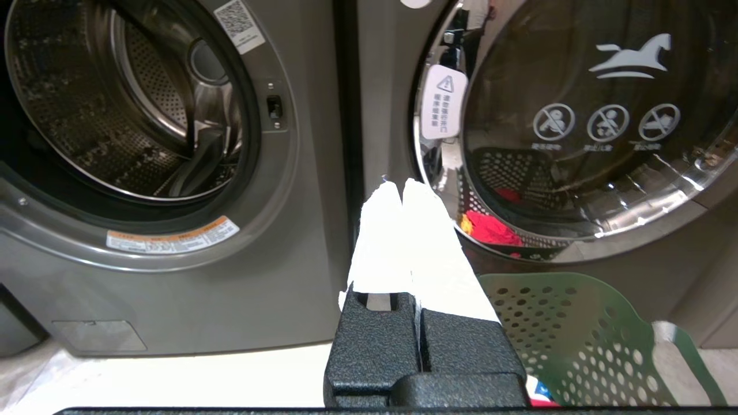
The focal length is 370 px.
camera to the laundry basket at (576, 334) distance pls 0.666 meters from the camera.
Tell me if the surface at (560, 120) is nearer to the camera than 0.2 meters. No
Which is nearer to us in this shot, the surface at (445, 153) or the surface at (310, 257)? The surface at (445, 153), by the look of it.
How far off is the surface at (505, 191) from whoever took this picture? About 0.572 meters.
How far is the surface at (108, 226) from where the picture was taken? About 0.651 meters.
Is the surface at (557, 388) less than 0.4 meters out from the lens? No
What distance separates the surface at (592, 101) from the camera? About 0.492 meters.
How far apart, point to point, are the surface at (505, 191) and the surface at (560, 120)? My estimate is 0.127 meters.
